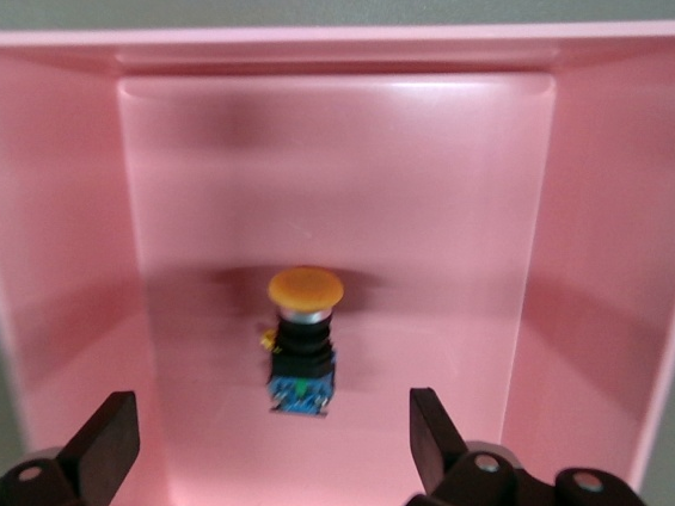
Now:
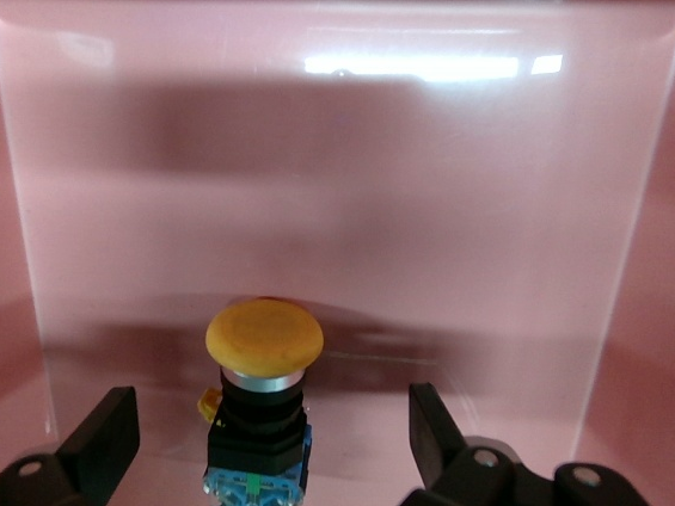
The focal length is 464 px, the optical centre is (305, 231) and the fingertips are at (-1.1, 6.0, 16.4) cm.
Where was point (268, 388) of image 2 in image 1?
[309, 321]
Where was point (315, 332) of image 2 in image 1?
[338, 284]
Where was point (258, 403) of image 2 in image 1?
[303, 331]
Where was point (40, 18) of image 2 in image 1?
[153, 91]
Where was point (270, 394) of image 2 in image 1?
[310, 325]
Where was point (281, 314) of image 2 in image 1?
[315, 273]
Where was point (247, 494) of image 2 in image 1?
[296, 395]
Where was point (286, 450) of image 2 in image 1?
[321, 362]
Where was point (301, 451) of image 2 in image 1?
[330, 366]
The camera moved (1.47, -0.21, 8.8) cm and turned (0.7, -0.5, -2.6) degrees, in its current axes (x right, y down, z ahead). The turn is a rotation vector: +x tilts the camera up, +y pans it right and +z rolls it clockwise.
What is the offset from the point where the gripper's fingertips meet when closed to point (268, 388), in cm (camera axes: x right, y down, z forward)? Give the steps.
Same point in image 1: (309, 321)
Lens distortion: small
With the camera's turn undone = (309, 321) rotated by (-0.7, 0.5, 2.6) degrees = (309, 327)
Disparity in y = 327 - 388 = -61 px
Pixels from centre = 327 - 231 = 96 px
Depth = (focal length * move down - pixels from centre * move ahead) / disparity = (464 * (-0.21) - 96 * 8.8) / (-61) = (-97.44 - 844.8) / (-61) = -942.24 / (-61) = 15.4 cm
Right of the camera = (x - centre x) * depth / focal length = (268 - 305) * 15.4 / 464 = -1.2 cm
Down from the camera = (y - centre y) * depth / focal length = (388 - 231) * 15.4 / 464 = 5.2 cm
Offset = (right, down, depth) - fingertips = (-1.2, 5.2, 15.4) - (-1.1, 6.0, 16.4) = (-0.1, -0.8, -1.0) cm
If I closed now, would that point be between the fingertips? yes
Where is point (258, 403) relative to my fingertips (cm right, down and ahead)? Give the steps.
Same point in image 1: (303, 331)
Lens distortion: small
With the camera's turn undone = (303, 331) rotated by (-0.7, 0.5, 2.6) degrees = (302, 337)
Disparity in y = 337 - 403 = -66 px
Pixels from centre = 337 - 231 = 106 px
Depth = (focal length * move down - pixels from centre * move ahead) / disparity = (464 * (-0.21) - 106 * 8.8) / (-66) = (-97.44 - 932.8) / (-66) = -1030.24 / (-66) = 15.6 cm
Right of the camera = (x - centre x) * depth / focal length = (258 - 305) * 15.6 / 464 = -1.6 cm
Down from the camera = (y - centre y) * depth / focal length = (403 - 231) * 15.6 / 464 = 5.8 cm
Offset = (right, down, depth) - fingertips = (-1.6, 5.8, 15.6) - (-1.1, 6.0, 16.4) = (-0.5, -0.2, -0.8) cm
If I closed now, would that point be between the fingertips? yes
